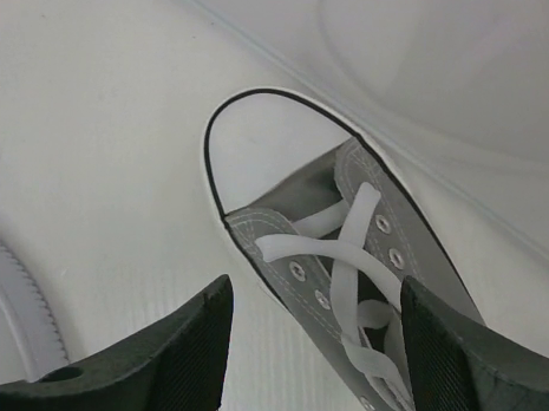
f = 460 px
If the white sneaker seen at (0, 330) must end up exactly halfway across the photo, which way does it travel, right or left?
Right.
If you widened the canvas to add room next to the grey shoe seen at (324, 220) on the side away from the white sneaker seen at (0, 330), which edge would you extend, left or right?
Right.
